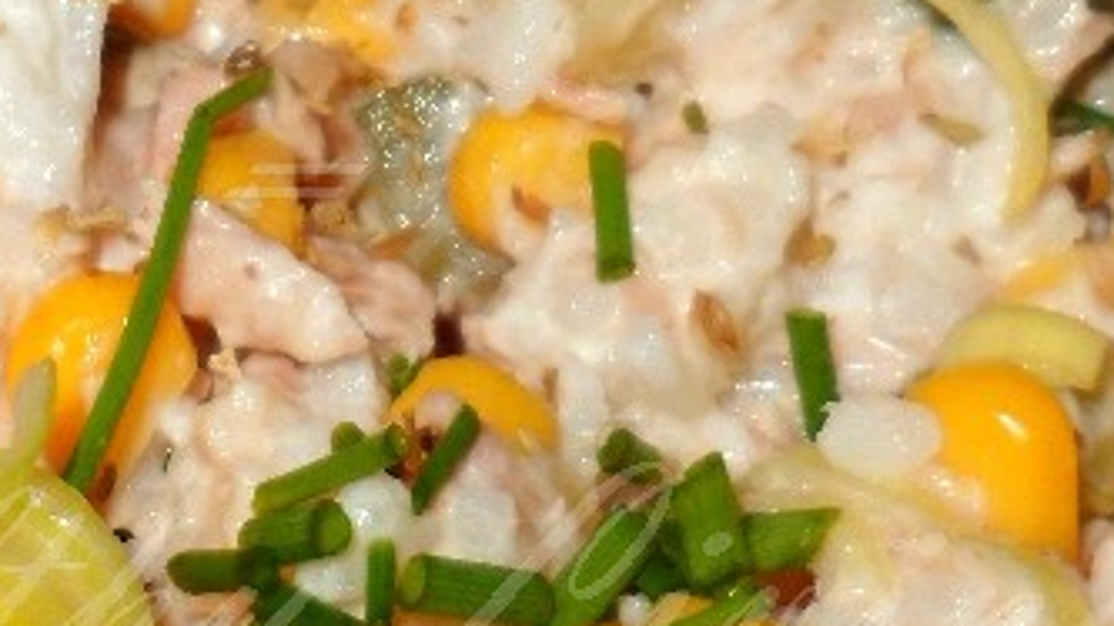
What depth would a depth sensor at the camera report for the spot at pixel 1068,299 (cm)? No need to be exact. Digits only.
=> 22
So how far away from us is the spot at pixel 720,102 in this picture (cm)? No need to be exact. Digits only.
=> 23
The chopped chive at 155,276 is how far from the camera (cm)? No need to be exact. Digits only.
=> 21
